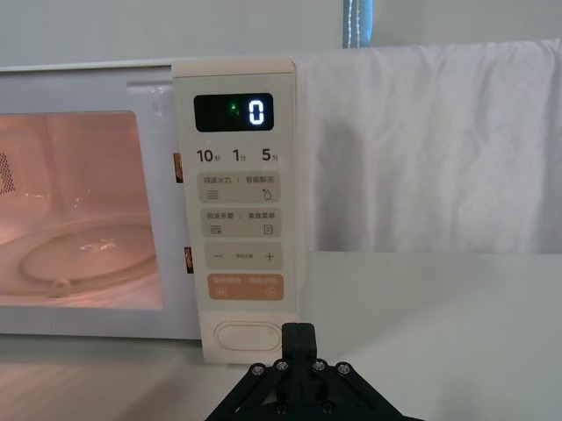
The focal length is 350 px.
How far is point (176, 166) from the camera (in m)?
0.245
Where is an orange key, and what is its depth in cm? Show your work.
Location: (247, 287)
Edges: (208, 287), (283, 287)
Span in the image = 283 - 208 = 75 px
Real span ≈ 5.9 cm
Depth = focal length * real span / span in the image = 350 * 5.9 / 75 = 27.5 cm
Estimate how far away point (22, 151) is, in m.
0.501
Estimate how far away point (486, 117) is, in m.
0.524
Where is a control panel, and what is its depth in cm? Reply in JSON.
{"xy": [237, 202], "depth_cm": 24.9}
